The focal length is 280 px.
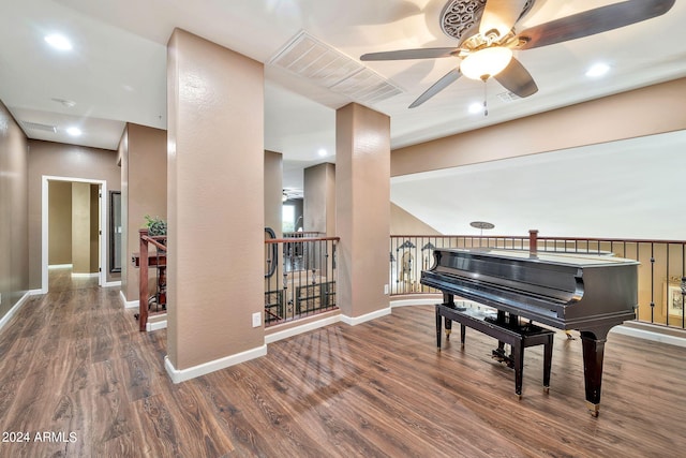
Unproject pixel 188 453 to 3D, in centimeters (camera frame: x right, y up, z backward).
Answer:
(-86, -124, -157)

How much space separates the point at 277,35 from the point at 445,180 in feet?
13.8

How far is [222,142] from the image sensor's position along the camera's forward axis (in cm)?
248

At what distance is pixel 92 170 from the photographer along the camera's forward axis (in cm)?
564

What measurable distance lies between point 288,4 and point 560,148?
12.3 feet

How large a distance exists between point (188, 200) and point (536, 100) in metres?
4.18

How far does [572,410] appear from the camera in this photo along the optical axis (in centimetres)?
195

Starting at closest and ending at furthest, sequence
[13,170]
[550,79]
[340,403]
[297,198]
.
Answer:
[340,403]
[550,79]
[13,170]
[297,198]

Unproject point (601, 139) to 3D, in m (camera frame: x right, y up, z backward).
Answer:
(3.17, 1.09, -3.46)

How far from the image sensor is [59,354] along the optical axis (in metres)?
2.73

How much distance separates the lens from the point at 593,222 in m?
4.96

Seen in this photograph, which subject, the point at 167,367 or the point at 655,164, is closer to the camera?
the point at 167,367

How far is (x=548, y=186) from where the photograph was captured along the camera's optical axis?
15.3ft

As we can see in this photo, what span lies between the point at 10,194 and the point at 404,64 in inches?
216

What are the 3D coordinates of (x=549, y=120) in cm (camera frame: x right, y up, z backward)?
(283, 149, -388)

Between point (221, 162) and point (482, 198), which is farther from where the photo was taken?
point (482, 198)

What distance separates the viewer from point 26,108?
380 centimetres

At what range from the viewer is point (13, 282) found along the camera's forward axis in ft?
13.2

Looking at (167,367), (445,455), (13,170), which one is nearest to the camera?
(445,455)

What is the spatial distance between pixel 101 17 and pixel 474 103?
3.89m

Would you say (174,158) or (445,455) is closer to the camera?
(445,455)

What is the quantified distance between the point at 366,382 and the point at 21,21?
3916 mm

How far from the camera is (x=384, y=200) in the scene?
4.06m
